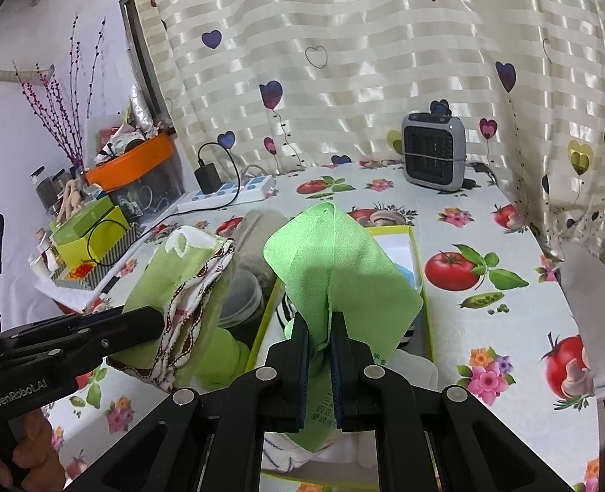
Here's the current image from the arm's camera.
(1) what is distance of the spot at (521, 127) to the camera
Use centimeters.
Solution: 35.5
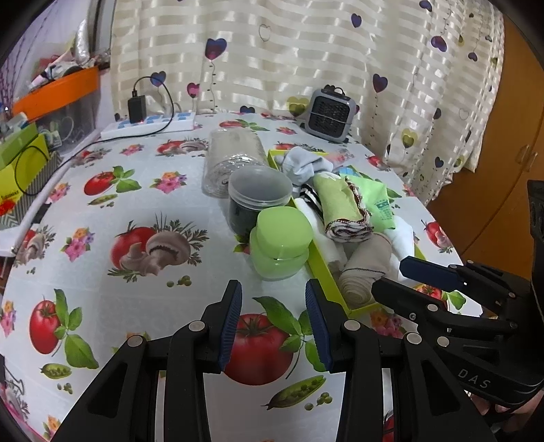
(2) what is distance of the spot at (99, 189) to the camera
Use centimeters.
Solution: 26.1
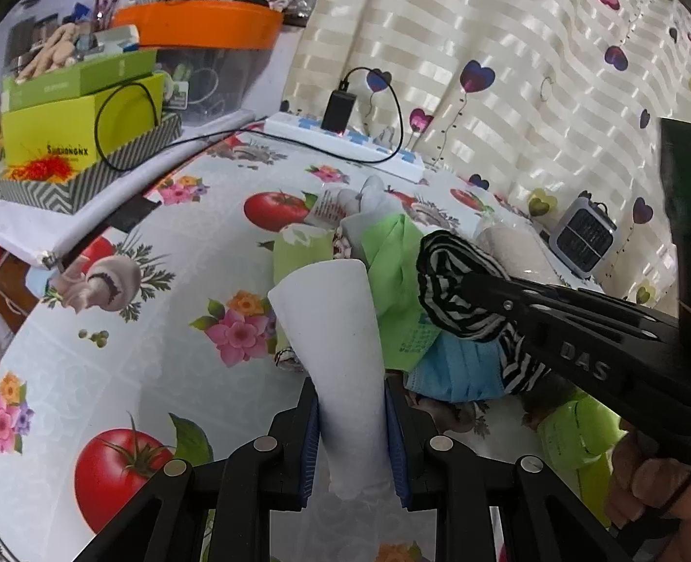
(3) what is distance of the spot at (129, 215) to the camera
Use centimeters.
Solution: 21.5
